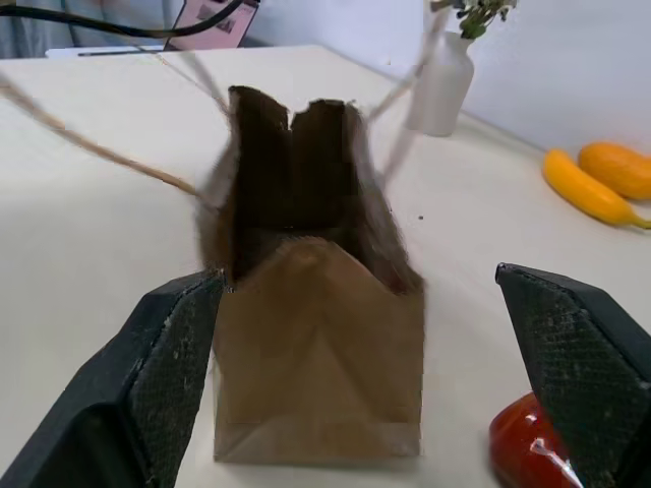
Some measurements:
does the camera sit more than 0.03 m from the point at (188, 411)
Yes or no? Yes.
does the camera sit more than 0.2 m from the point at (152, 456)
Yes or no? No.
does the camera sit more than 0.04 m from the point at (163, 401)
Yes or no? Yes.
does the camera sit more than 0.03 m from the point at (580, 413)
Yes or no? Yes.
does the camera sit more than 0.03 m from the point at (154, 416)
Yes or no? Yes.
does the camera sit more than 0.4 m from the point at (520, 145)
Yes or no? Yes.
